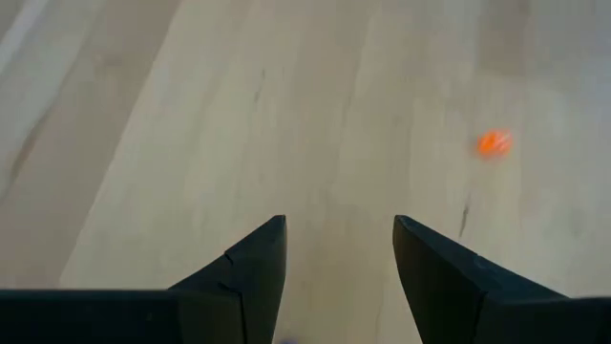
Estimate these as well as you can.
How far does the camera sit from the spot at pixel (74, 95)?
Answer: 196 millimeters
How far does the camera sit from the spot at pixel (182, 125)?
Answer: 202 millimeters
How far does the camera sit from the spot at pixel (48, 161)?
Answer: 183 millimeters
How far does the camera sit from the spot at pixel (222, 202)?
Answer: 193 millimeters
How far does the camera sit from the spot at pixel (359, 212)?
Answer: 205 millimeters
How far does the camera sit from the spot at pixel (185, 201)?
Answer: 190 millimeters
